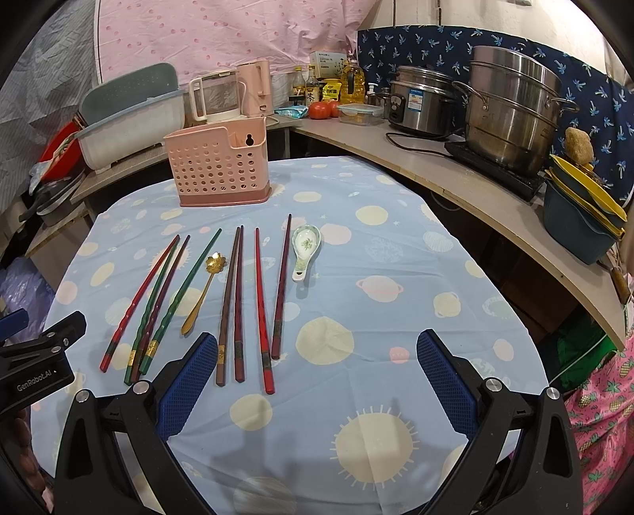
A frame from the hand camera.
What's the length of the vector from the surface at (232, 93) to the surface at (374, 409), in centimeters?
118.1
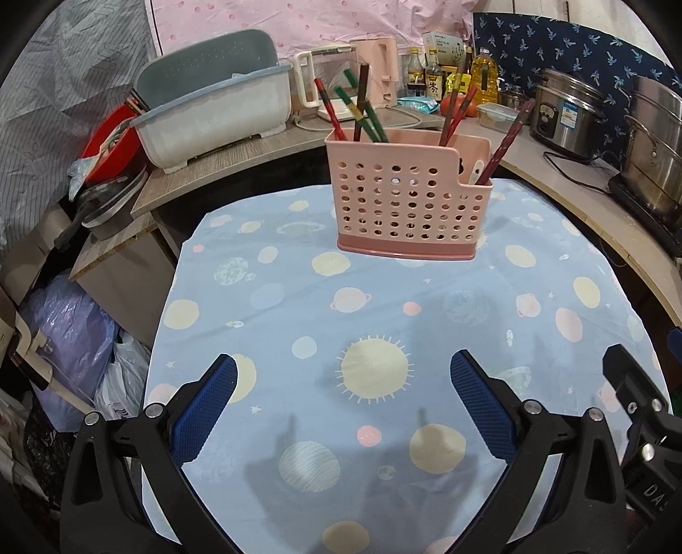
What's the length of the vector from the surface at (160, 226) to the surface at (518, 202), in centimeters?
78.1
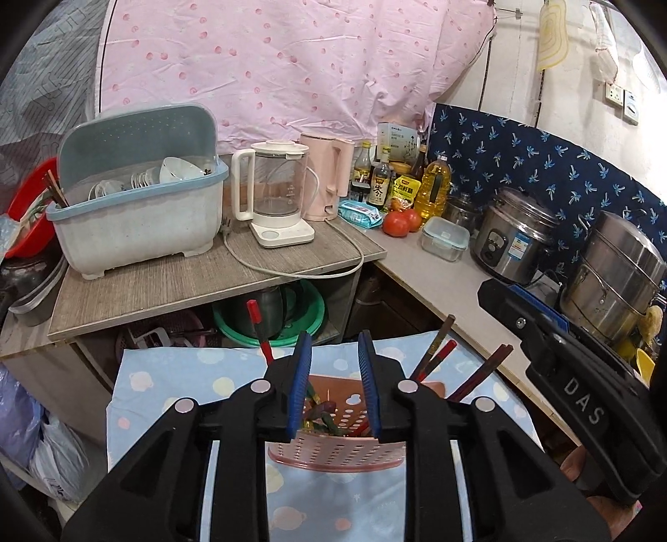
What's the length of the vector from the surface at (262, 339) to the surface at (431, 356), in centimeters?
15.2
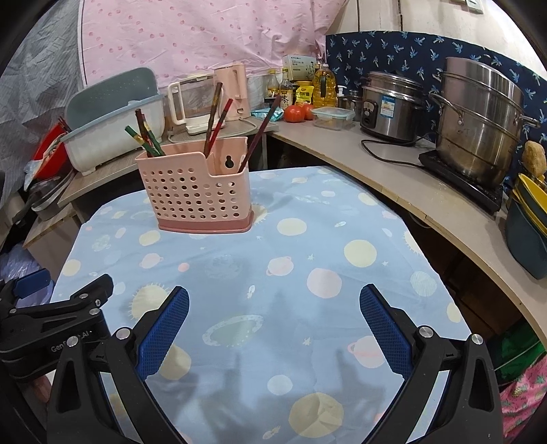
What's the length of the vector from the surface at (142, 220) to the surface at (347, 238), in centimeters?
40.7
